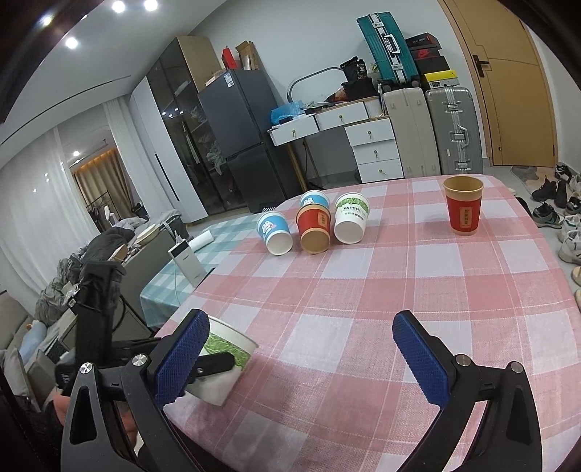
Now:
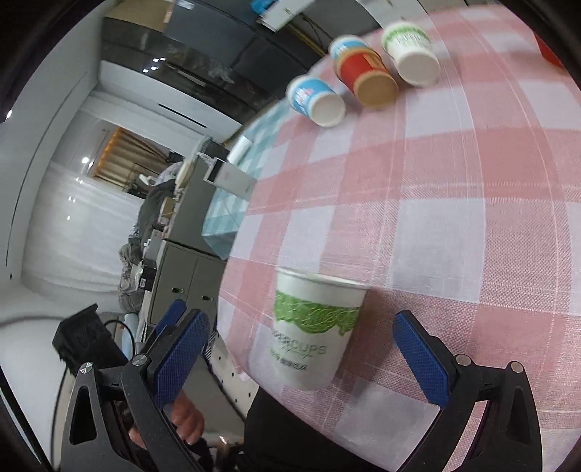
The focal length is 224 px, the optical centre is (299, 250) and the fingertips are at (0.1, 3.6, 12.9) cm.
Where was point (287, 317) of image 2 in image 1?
[209, 346]
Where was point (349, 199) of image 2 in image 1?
[271, 307]
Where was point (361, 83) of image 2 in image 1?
[307, 233]
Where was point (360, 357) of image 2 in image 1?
[243, 392]
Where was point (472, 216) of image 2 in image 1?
[342, 328]
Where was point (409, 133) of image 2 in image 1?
[323, 275]
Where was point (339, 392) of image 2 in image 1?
[225, 417]
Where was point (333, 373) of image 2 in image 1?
[223, 399]
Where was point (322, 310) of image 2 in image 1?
[229, 346]
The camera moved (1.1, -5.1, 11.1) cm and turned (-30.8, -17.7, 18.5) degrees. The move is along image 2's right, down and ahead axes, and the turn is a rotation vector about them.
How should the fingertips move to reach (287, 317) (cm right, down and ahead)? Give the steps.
In image 1: (209, 346)
Lens distortion: too large to triangulate
Depth by eye: about 14.7 cm
Right of the camera: about -0.8 cm
Down from the camera: about 4.6 cm
From the fingertips = (right, down, depth) - fingertips = (-0.8, 4.6, 14.7) - (0.1, 3.6, 12.9) = (-0.9, 1.0, 1.8) cm
Is that point where the fingertips would close? maybe
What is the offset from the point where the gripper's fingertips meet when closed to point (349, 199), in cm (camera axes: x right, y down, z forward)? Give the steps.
In image 1: (271, 307)
Lens distortion: too large to triangulate
Depth by eye: about 22.2 cm
Right of the camera: about 5.2 cm
Down from the camera: about -5.2 cm
From the fingertips = (right, down, depth) - fingertips = (5.2, -5.2, 22.2) - (0.1, 3.6, 12.9) = (5.1, -8.8, 9.3) cm
Is that point where the fingertips would close? no
